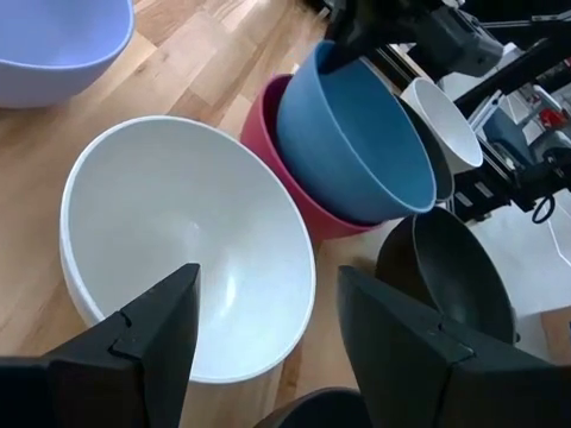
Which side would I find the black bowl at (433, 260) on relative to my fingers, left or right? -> From what I can see, right.
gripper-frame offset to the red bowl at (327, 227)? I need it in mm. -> Go 57 millimetres to the right, 54 millimetres down and 180 millimetres forward.
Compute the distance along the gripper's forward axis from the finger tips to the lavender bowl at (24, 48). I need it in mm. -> Still 200 millimetres.
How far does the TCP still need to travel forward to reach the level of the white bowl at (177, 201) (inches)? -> Estimated 6.2 inches.
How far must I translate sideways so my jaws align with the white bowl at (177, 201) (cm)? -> 5.3 centimetres to the left, approximately.
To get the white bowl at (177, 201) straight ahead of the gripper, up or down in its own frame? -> Shift down.
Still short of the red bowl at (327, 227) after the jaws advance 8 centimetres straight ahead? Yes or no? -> Yes.
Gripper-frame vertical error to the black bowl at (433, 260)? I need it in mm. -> Move 128 millimetres down.
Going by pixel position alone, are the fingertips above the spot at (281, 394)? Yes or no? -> Yes.
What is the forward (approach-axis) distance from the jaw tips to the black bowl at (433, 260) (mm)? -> Around 274 millimetres forward.
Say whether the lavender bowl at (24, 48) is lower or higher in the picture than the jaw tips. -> In the picture, the lavender bowl at (24, 48) appears higher than the jaw tips.
